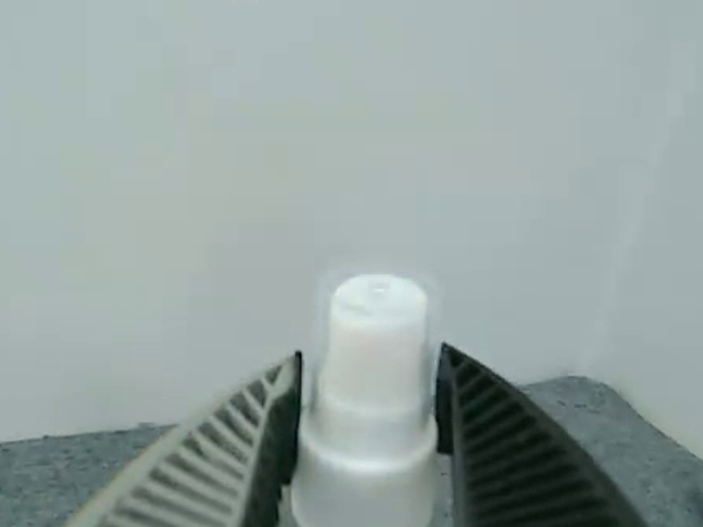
How far away from the viewer does the spot at (x=170, y=207) sit, in centimeters? Number only. 53.6
In terms of distance to the camera, which is greater: the spot at (x=15, y=337) or the spot at (x=606, y=508)? spot at (x=15, y=337)
Report the depth value at the spot at (x=254, y=103). In centimeters, please. Number only. 53.0
What is the distance between the spot at (x=119, y=402) and the spot at (x=606, y=508), measured point to point, in centimeters? Number only. 55.3
What distance is there between the spot at (x=15, y=337) and the spot at (x=170, y=207), in centimeters? Number only. 14.4
From the spot at (x=254, y=103), how far is the spot at (x=108, y=197), in centimeters? Number only. 12.3
